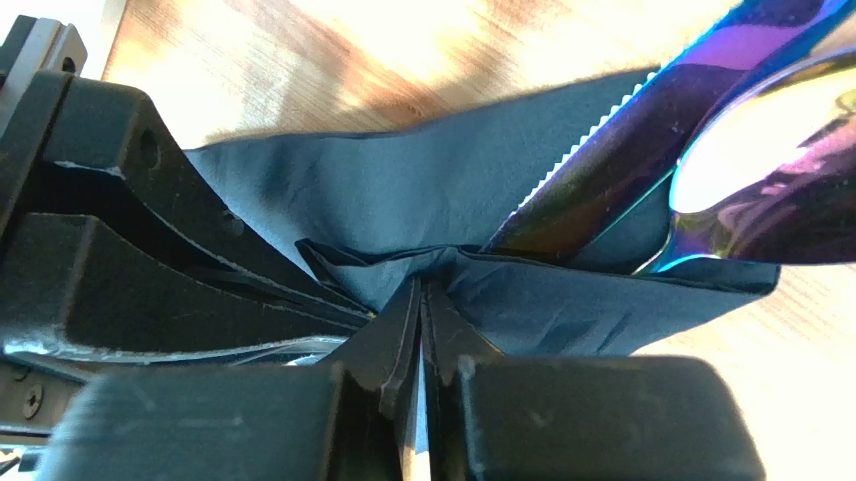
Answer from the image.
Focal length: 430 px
On which side, left or right, of the fingers is the spoon at <762, 196>? Answer: right
